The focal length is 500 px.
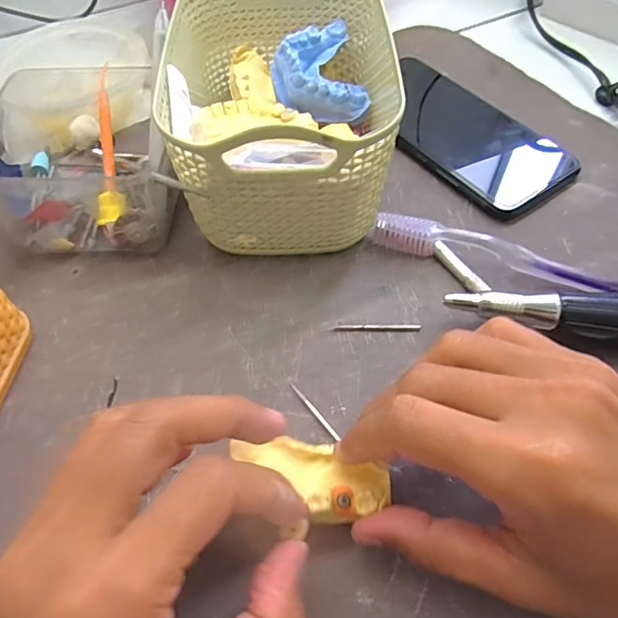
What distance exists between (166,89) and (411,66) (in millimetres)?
213

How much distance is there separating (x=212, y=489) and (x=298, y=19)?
307 mm

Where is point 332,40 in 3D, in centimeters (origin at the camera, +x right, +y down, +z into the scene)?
(1.5, -16.9, 32.3)

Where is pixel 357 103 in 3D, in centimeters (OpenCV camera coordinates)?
(2.9, -12.3, 30.6)

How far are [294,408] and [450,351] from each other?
8.4cm

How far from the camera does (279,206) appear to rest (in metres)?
0.25

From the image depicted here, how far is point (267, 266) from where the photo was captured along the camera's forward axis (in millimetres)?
286

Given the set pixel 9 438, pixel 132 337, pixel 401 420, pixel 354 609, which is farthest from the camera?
pixel 132 337

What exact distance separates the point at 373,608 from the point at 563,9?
47.1cm

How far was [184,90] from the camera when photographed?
0.27 meters

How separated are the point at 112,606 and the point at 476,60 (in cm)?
42.5

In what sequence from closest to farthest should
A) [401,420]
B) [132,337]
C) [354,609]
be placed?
[401,420], [354,609], [132,337]

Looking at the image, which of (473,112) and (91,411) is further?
(473,112)

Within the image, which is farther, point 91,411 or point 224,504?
point 91,411

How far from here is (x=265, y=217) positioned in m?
0.26

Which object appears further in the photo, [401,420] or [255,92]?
[255,92]

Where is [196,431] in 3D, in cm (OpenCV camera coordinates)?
(-3.5, 3.8, 15.4)

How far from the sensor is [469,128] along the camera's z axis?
1.149ft

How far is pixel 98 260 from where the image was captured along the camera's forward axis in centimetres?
29.1

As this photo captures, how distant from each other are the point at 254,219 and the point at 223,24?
0.519 feet

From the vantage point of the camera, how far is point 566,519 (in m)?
0.14

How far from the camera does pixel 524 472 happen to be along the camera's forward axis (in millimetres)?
138

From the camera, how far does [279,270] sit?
0.938ft
